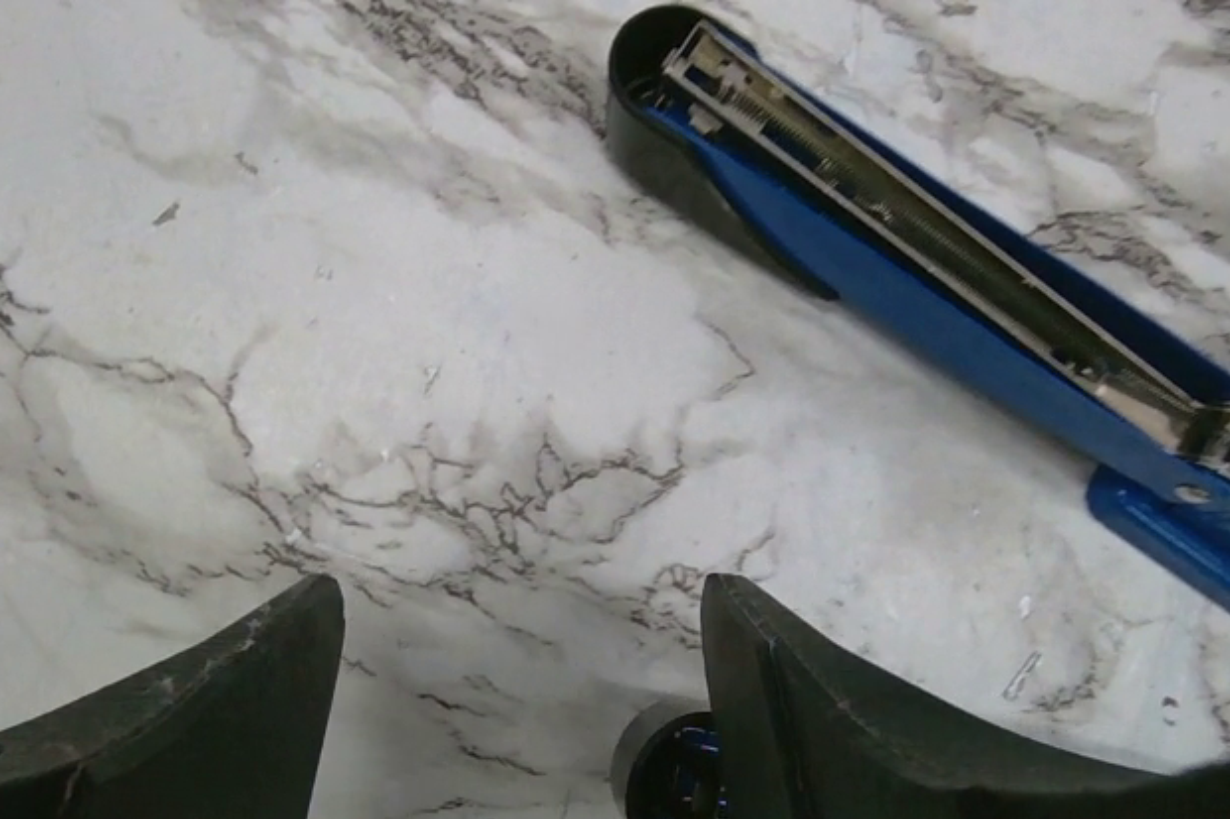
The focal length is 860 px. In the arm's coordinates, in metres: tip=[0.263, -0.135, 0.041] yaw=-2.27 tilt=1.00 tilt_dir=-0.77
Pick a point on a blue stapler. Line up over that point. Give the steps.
Blue stapler: at (1229, 490)
Spot straight below the gripper: (515, 593)
Gap right in the picture: about 0.137 m
Gap up in the picture: about 0.019 m
Picture right, in the arm's axes = (cos(yaw), sin(yaw)) = (cos(-2.27), sin(-2.27)) = (-0.644, -0.765)
Picture up, in the arm's axes = (-sin(yaw), cos(yaw)) = (0.765, -0.644)
Move = gap right * picture right + gap up * picture up = 0.137 * (-0.644, -0.765) + 0.019 * (0.765, -0.644) = (-0.074, -0.117) m
Goal = tip + move = (0.263, -0.135) + (-0.074, -0.117) = (0.189, -0.252) m
Length of the move = sqrt((-0.074)^2 + (-0.117)^2) = 0.138 m
Lined up before moving (within 0.02 m)? 0.138 >= 0.02, so no
